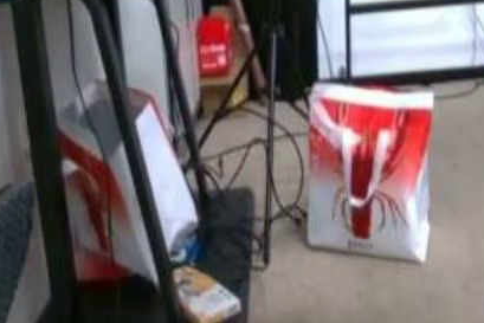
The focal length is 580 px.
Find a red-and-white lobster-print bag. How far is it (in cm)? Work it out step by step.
Location: (368, 200)
Opposite edges: (310, 170), (427, 175)
Apparent size = √((427 − 310)² + (175 − 170)²) = 117 px
True size ≈ 27.2 cm
Distance from the camera = focal length × true size ÷ apparent size = 580 × 27.2 ÷ 117 = 134.8 cm
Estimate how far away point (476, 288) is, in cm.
126.4
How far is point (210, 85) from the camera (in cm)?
246.5
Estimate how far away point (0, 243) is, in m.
0.102
